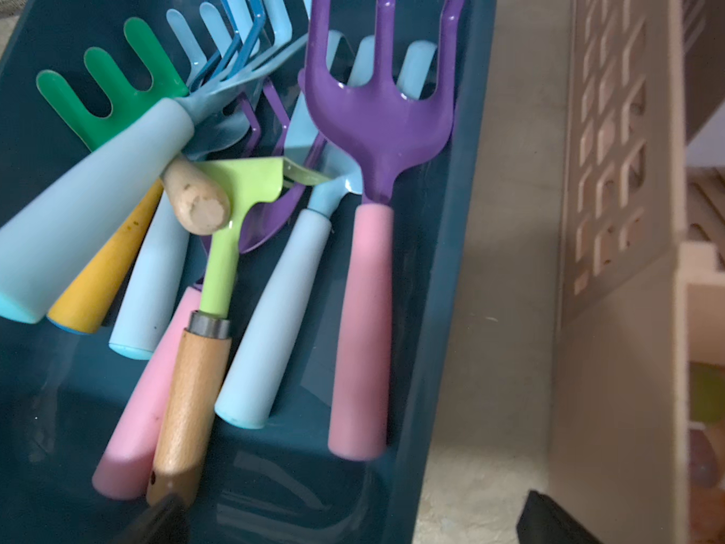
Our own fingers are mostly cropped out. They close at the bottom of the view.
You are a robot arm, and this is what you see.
How far in the gripper's pointing direction does the purple hand fork seen at 391,132 lie beyond the fingertips (mm)? Number only.
132
What's the lateral misalignment of the purple hand fork seen at 391,132 relative to the jaws (mm)? Number only. Positive means right.
+16
What vertical offset, in the gripper frame, lies between the purple hand fork seen at 391,132 and the gripper's approach axis (mm)? Number only. Positive means up.
+85
